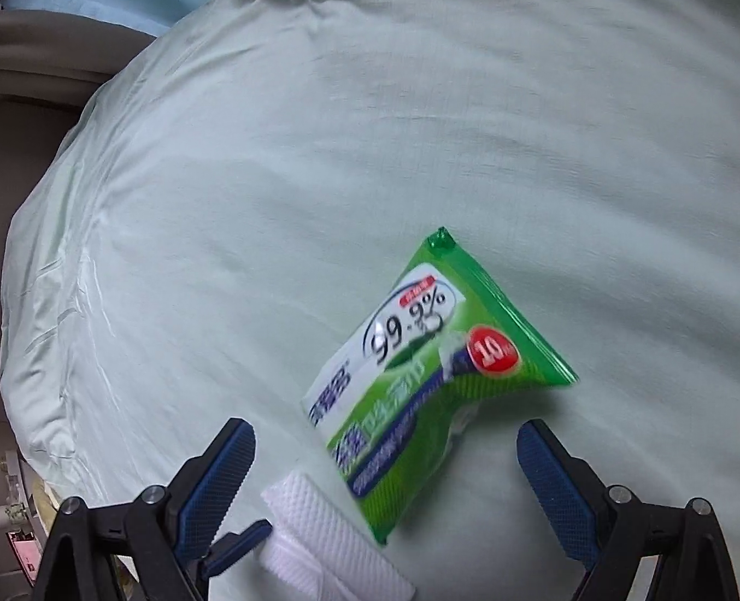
pixel of the pale green bedsheet	(x=327, y=149)
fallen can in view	no
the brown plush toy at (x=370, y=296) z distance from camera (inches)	brown plush toy not found
